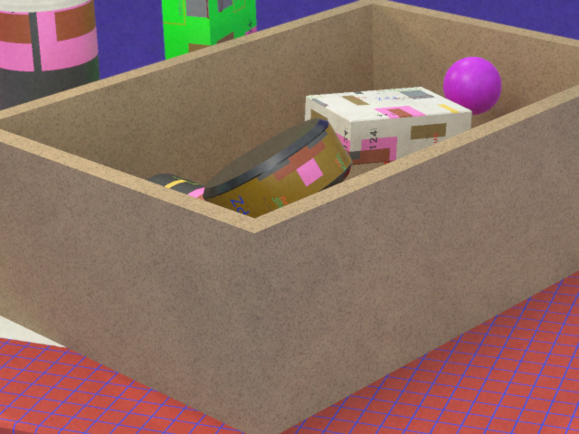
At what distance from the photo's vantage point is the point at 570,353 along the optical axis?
3.041 ft

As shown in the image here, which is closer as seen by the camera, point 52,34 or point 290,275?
point 290,275

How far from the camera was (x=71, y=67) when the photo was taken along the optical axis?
1.114 m

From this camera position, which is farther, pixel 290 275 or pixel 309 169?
pixel 309 169

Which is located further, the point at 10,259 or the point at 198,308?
the point at 10,259

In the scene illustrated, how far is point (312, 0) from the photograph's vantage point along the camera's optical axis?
421.1 centimetres

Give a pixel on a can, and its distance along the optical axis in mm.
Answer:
(281,170), 884 mm

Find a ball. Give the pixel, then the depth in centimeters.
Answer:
(473, 84), 107.4 centimeters

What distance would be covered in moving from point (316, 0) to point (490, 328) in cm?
331.3

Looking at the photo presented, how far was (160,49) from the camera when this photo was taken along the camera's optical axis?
12.584ft

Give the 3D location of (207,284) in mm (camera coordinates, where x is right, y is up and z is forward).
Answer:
(-43, -35, 838)

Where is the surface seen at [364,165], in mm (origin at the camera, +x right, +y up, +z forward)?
(57, 39, 1212)

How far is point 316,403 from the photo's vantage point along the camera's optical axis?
0.868m

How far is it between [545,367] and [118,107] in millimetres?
329

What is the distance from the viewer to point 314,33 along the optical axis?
1160 millimetres

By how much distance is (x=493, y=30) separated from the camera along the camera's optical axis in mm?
1124

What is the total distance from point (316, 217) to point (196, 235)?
63 mm

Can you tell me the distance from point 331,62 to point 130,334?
13.95 inches

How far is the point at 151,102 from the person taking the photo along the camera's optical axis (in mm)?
1062
